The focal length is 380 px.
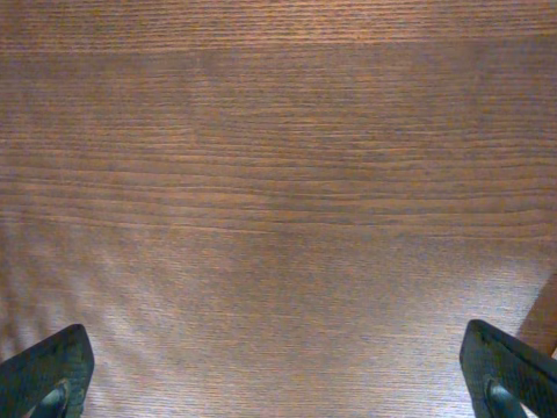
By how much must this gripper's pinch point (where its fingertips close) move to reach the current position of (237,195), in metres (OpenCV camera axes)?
(-0.024, -0.042, 0.129)

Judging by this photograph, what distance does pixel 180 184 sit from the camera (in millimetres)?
227

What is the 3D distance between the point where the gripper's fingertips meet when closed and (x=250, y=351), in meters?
0.15

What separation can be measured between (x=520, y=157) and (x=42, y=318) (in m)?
0.31

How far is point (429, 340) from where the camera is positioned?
22.3 centimetres

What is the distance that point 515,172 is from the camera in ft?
0.66

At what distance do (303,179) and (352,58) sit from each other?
7.1 centimetres

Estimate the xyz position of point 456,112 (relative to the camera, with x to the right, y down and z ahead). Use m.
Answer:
(0.096, -0.052, 0.202)

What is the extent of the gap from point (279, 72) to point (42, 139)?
6.03 inches

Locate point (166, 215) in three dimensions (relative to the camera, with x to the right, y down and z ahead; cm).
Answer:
(-6.9, 0.4, 23.1)

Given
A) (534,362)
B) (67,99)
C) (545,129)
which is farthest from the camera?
(67,99)

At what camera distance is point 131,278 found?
241mm

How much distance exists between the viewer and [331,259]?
0.22 meters

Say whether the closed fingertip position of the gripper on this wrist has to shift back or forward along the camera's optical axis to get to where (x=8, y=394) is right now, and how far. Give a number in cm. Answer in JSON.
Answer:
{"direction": "back", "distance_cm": 2.8}

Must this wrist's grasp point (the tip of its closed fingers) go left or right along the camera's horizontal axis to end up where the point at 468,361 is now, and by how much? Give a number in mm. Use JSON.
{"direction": "right", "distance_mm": 48}

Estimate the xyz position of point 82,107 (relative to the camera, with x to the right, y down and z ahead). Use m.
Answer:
(-0.118, -0.061, 0.227)

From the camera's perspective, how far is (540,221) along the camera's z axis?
0.20m

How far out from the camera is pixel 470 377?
0.09 meters

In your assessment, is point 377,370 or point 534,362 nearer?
point 534,362

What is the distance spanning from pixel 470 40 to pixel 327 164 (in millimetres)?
98

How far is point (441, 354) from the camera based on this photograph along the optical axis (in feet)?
0.73

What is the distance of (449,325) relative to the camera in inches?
8.67

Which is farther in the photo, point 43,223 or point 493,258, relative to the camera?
point 43,223

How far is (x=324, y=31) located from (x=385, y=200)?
0.323 ft

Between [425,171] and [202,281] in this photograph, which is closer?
[425,171]

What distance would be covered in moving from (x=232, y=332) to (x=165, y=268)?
0.06 metres

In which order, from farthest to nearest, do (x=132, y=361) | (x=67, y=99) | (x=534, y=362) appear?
(x=132, y=361) > (x=67, y=99) > (x=534, y=362)
